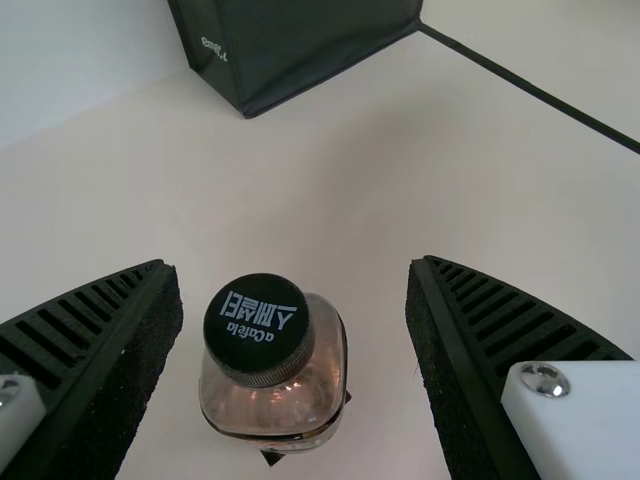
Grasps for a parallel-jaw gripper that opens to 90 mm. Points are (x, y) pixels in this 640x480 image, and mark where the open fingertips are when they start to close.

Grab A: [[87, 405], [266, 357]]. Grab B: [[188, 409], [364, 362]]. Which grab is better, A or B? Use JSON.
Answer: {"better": "B", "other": "finger_hits_object"}

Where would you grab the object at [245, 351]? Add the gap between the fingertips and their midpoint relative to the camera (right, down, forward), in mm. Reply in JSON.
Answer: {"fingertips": [[197, 374], [349, 338]], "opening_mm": 64, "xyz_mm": [-19, 51, 162]}

